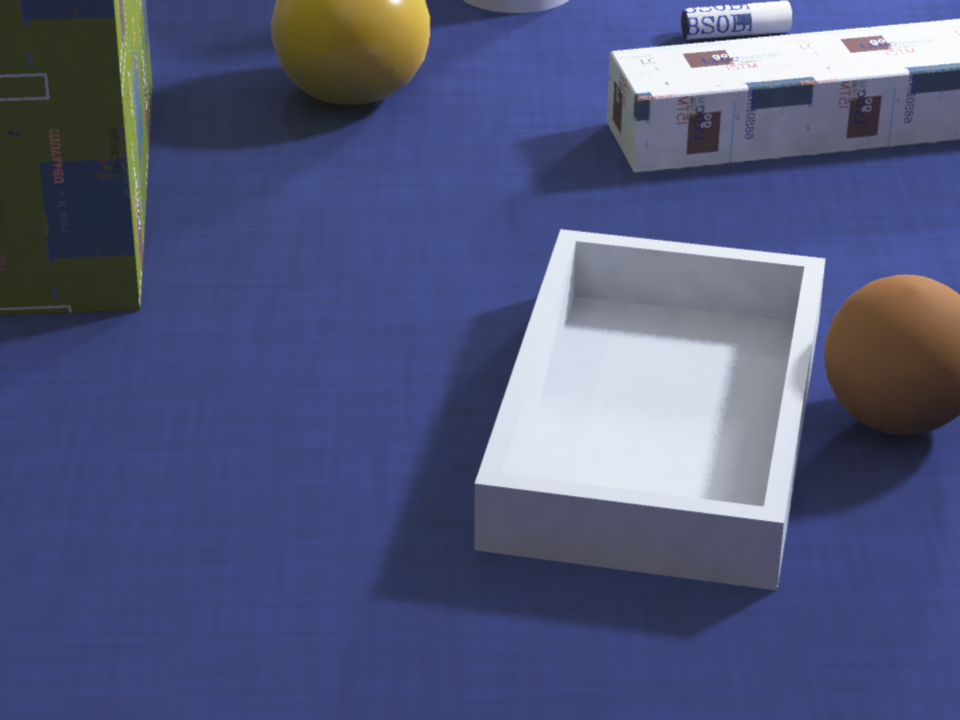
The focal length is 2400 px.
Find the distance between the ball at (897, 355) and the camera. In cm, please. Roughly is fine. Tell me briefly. 82 cm or so.
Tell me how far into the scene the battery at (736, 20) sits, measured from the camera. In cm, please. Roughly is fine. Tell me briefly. Maybe 111 cm.
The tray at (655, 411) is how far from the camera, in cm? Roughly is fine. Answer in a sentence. It's roughly 87 cm from the lens.
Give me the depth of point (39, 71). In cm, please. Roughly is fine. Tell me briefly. Depth: 86 cm.
